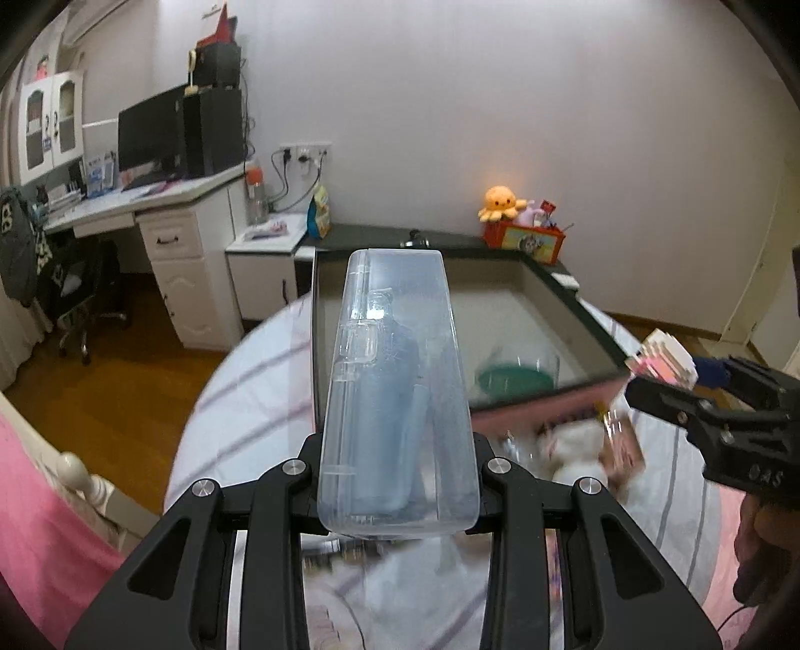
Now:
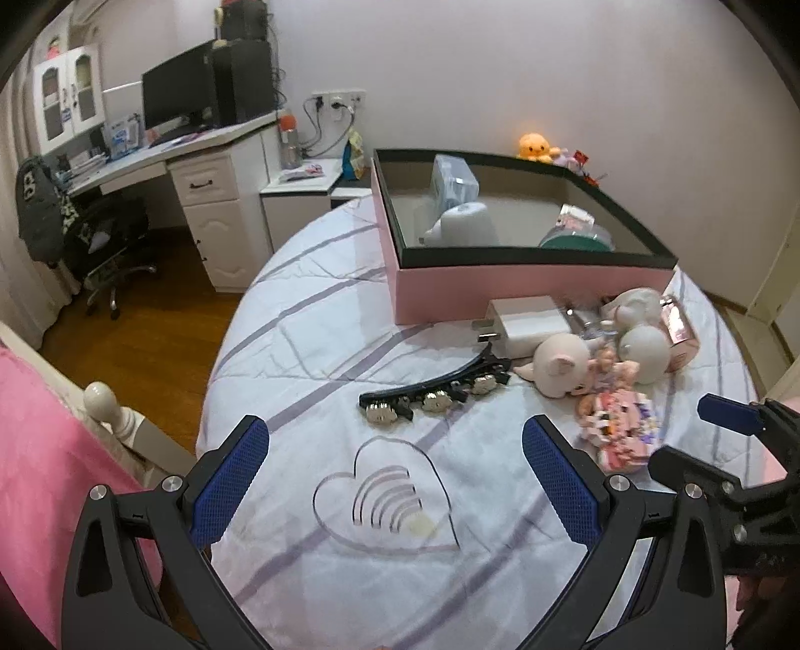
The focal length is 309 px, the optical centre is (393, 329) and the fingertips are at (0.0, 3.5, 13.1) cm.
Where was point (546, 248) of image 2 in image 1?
[474, 399]
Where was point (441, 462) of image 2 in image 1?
[357, 605]
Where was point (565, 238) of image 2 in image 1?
[502, 371]
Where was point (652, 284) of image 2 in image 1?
[602, 397]
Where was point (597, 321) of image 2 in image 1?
[532, 454]
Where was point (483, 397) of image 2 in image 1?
[400, 547]
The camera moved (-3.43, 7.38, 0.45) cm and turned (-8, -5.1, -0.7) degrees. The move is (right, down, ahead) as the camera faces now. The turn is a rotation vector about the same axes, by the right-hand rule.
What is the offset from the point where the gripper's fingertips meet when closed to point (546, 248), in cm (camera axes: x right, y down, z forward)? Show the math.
Same point in image 1: (474, 399)
Lens distortion: too large to triangulate
Depth ~ 17.9 cm
Right of the camera ~ 10.0 cm
Down from the camera ~ -5.2 cm
Offset = (right, down, depth) - fingertips = (10.0, -5.2, 17.9) - (0.0, 3.5, 13.1) = (10.0, -8.7, 4.8) cm
Would the fingertips close on that exact spot? no
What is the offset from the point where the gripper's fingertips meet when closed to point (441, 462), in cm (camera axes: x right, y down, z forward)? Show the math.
Same point in image 1: (357, 605)
Lens distortion: too large to triangulate
Depth ~ 14.1 cm
Right of the camera ~ 2.4 cm
Down from the camera ~ 6.6 cm
Offset = (right, down, depth) - fingertips = (2.4, 6.6, 14.1) - (0.0, 3.5, 13.1) = (2.4, 3.1, 1.0) cm
Would the fingertips close on that exact spot? no
